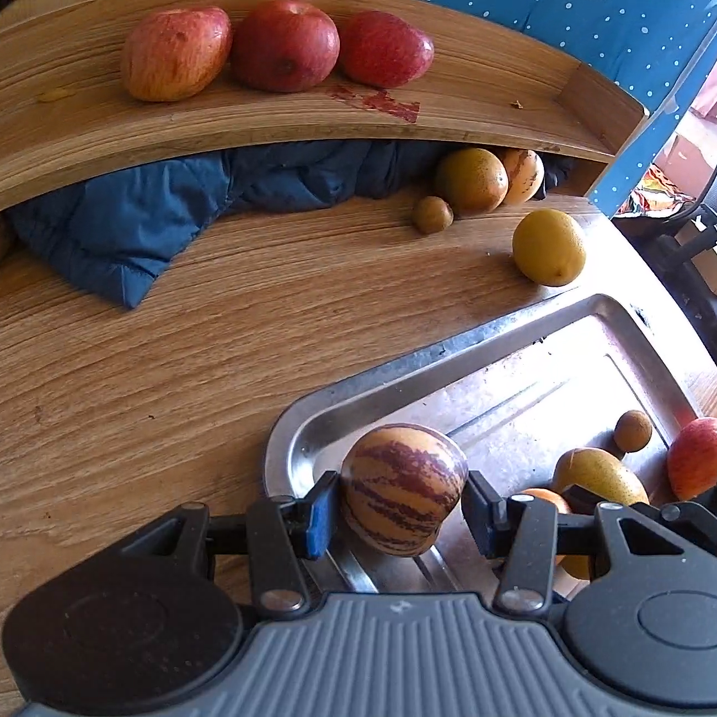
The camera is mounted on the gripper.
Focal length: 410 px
Operator: Which is farther from the spot the photo was taken from, the red stain at (381, 100) or the purple-striped melon at (402, 474)?
Robot: red stain
Operator: Would a 8 centimetres slot accommodate the purple-striped melon at (402, 474) widthwise? Reply YES or NO.
Robot: YES.
Operator: What is the depth value of the large yellow-green fruit at (470, 177) (cm)? Leave out the unit.
Robot: 26.5
